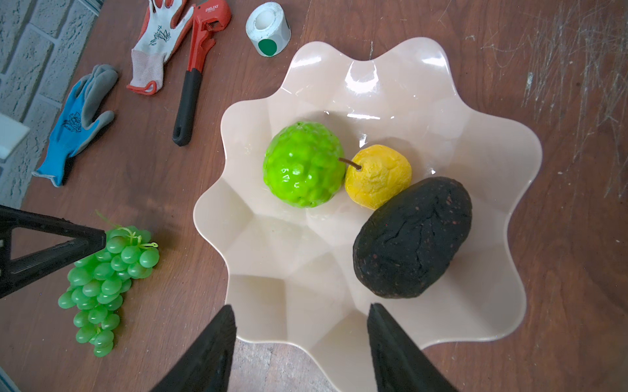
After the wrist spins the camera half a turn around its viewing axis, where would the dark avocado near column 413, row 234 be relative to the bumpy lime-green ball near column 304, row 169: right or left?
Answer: left
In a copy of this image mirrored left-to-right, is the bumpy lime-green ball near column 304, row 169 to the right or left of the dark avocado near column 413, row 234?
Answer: right
